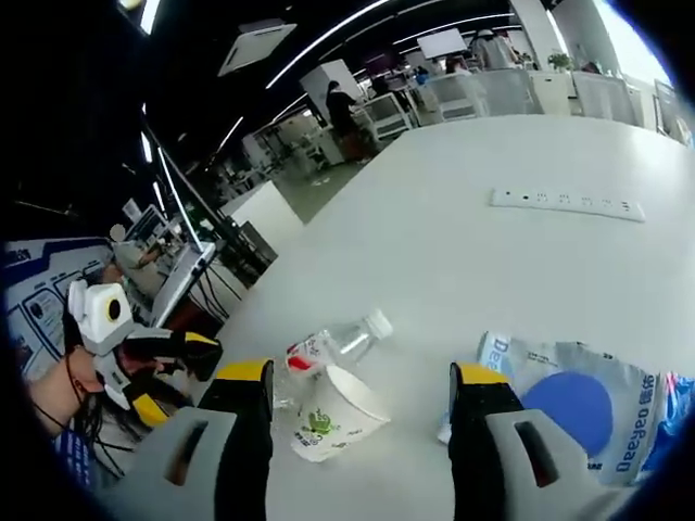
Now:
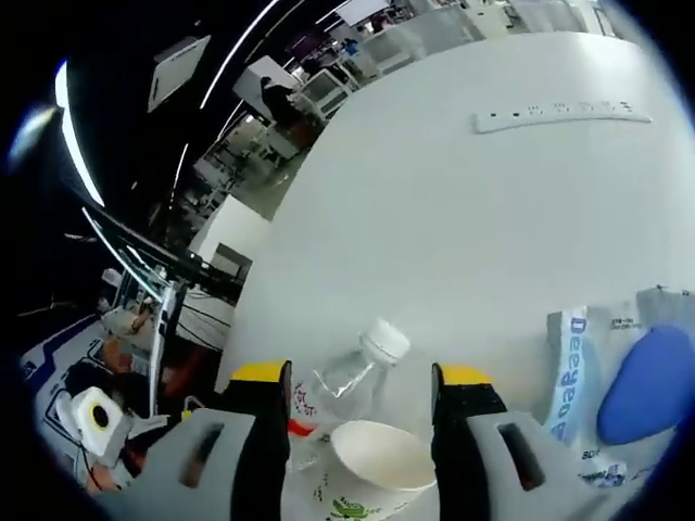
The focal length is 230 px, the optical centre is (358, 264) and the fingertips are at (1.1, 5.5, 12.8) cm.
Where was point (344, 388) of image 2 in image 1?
[345, 346]
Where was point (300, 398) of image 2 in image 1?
[310, 343]
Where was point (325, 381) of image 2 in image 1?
[332, 337]
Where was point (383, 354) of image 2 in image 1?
[376, 331]
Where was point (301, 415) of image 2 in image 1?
[306, 354]
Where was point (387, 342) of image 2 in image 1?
[380, 324]
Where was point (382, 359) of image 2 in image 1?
[374, 334]
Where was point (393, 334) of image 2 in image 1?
[385, 320]
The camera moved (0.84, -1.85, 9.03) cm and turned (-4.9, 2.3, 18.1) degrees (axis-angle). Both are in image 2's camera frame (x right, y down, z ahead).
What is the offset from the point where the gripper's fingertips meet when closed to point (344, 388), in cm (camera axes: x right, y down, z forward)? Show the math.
Same point in image 1: (345, 346)
Lens distortion: too large to triangulate
Estimated depth ~ 14.1 cm
Right of the camera ~ -0.9 cm
Down from the camera ~ 8.5 cm
Offset = (right, down, depth) - fingertips = (-0.9, 8.5, 14.1) - (1.1, 5.5, 12.8) = (-2.0, 3.0, 1.3) cm
Between the fingers? no
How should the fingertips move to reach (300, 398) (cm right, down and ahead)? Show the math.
Same point in image 1: (310, 343)
Lens distortion: too large to triangulate
Estimated depth ~ 14.0 cm
Right of the camera ~ -4.2 cm
Down from the camera ~ 9.6 cm
Offset = (right, down, depth) - fingertips = (-4.2, 9.6, 14.0) - (1.1, 5.5, 12.8) = (-5.3, 4.1, 1.2) cm
Between the fingers? no
